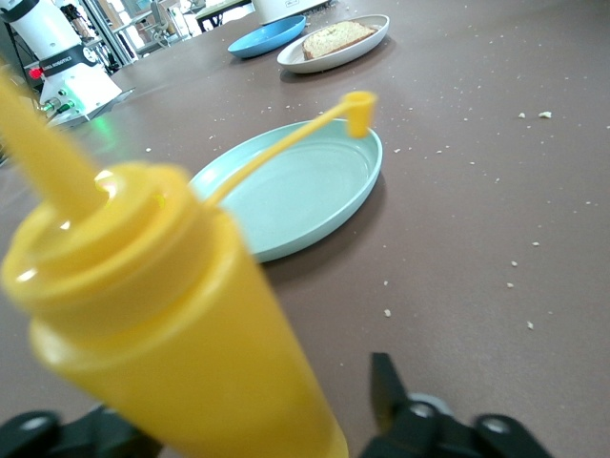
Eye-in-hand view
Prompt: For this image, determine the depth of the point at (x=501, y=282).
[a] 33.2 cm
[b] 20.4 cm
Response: b

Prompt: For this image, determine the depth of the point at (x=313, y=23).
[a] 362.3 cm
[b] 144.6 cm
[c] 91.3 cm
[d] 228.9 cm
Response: c

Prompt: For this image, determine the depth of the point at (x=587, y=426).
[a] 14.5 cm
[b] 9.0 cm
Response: a

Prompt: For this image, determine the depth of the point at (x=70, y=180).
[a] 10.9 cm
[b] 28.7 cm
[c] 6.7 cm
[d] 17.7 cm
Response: c

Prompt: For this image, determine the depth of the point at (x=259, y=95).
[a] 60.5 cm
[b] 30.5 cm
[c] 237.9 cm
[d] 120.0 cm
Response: a

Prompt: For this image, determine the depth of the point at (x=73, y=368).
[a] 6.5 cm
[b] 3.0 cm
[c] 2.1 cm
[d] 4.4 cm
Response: a

